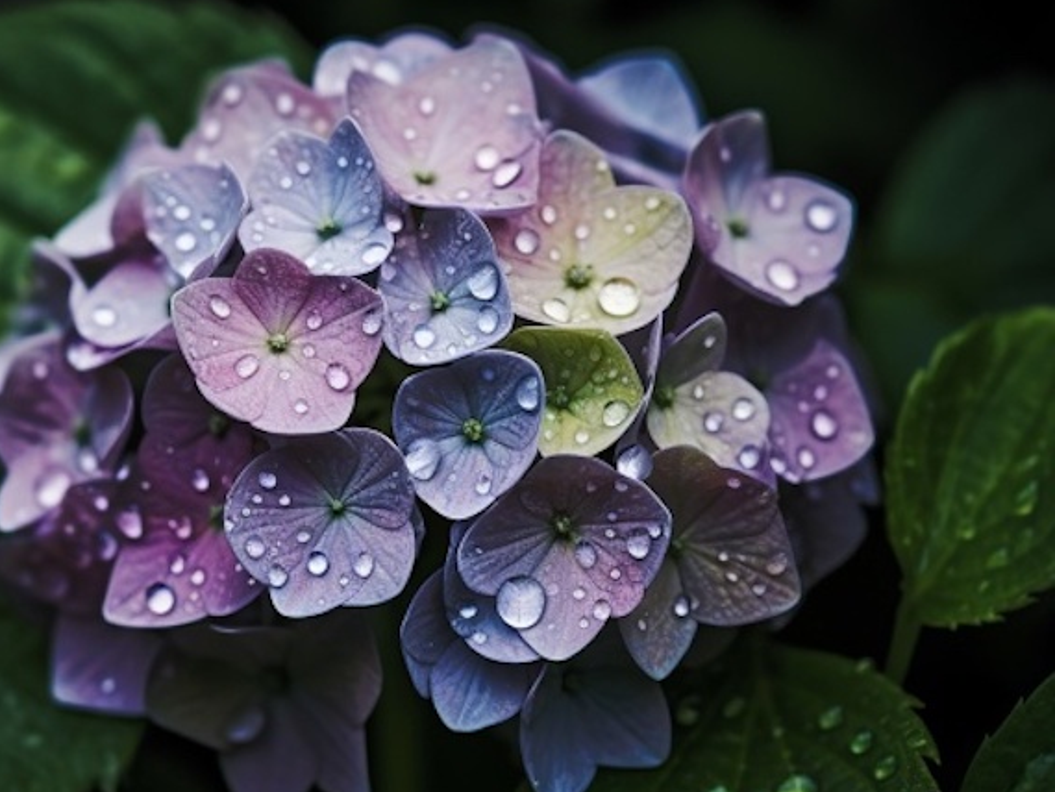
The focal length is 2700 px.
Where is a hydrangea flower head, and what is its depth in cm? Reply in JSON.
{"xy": [426, 408], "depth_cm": 39.5}
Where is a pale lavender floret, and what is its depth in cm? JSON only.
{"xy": [274, 707], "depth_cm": 42.7}
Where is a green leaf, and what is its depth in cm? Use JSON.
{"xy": [12, 130], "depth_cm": 51.2}
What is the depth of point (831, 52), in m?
0.618
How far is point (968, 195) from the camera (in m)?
0.564
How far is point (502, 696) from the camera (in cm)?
39.8
